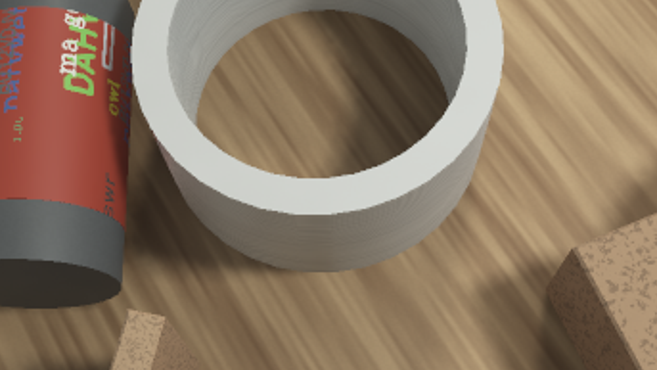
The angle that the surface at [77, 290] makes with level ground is 90 deg.
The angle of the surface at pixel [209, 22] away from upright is 0 deg.
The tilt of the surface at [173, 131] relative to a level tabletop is 0 deg.
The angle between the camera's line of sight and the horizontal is 69 deg.
